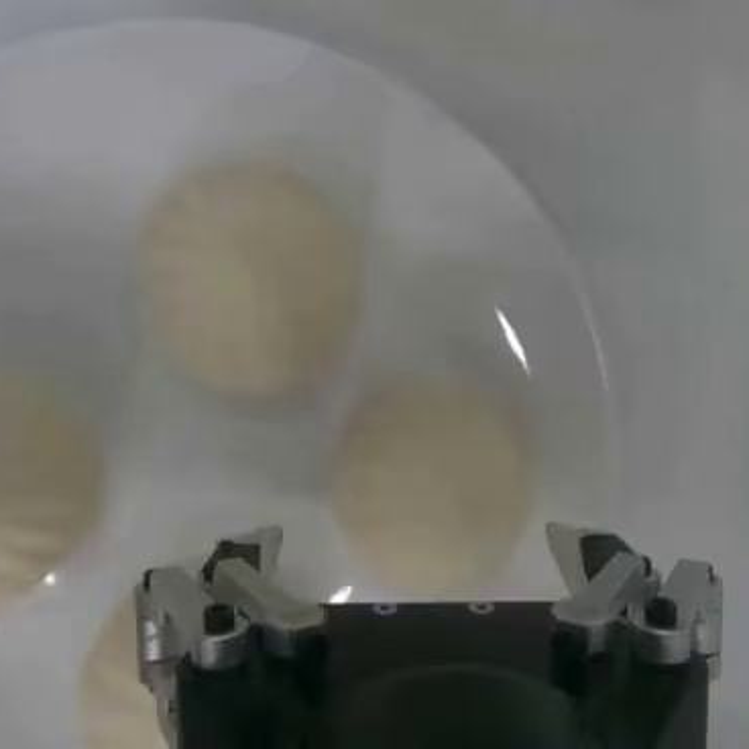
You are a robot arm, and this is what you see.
Operator: Any idea how wide the baozi at (247,275) is? Roughly is fine.
Robot: 79 mm.
